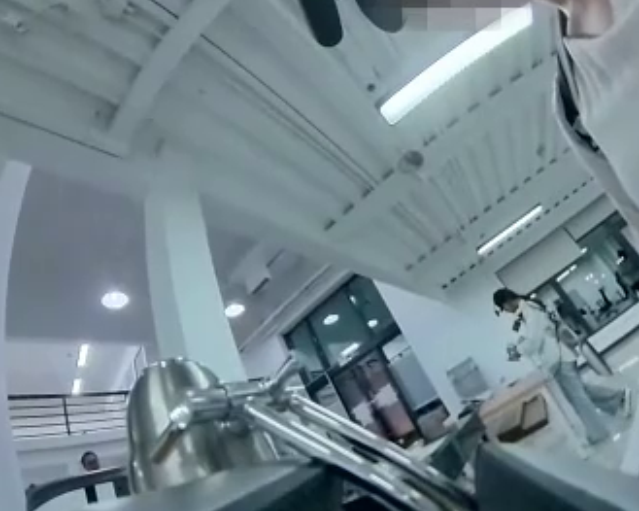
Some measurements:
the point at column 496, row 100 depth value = 2.03 metres.
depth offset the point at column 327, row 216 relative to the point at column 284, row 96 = 0.96 metres.
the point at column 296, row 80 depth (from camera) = 1.62 metres.
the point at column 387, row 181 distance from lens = 2.42 metres.
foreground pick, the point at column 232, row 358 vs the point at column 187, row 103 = The point at column 232, row 358.
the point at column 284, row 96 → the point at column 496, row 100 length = 1.70 metres.
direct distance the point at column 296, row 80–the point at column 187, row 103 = 0.59 metres.
